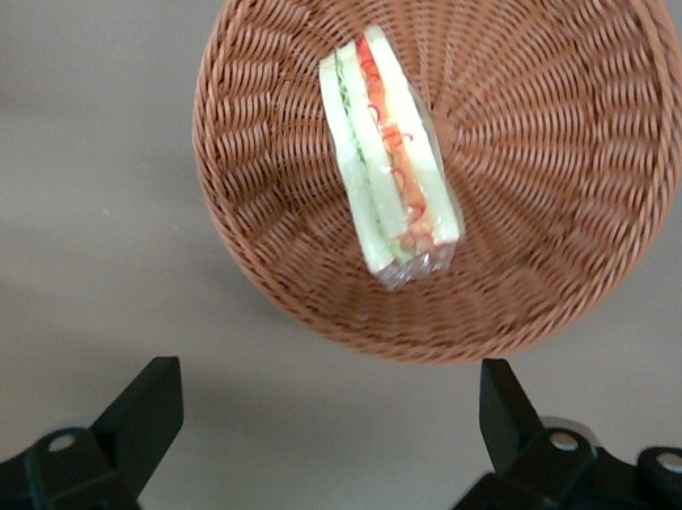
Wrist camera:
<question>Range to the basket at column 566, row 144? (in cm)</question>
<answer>Roughly 33.8 centimeters.</answer>
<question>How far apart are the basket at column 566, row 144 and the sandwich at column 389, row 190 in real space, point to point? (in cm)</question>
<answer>approx 15.6 centimeters</answer>
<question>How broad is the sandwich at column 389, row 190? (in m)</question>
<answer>Probably around 0.051 meters.</answer>
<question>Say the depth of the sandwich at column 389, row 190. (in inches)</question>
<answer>I'd estimate 9.7 inches.</answer>
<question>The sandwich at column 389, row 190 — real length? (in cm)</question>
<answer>12.7 centimeters or so.</answer>
